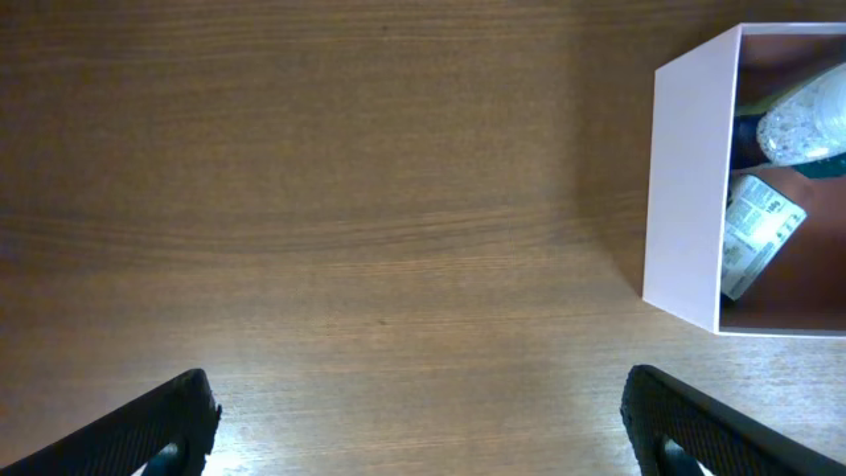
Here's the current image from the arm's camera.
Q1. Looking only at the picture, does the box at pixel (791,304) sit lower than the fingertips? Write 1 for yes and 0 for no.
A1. 0.

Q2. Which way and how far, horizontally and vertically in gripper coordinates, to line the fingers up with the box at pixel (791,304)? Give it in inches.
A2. Shift 12in to the right and 5in down.

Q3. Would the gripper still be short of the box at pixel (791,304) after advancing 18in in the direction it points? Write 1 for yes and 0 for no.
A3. 0

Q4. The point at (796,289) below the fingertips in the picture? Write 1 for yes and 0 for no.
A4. 0.

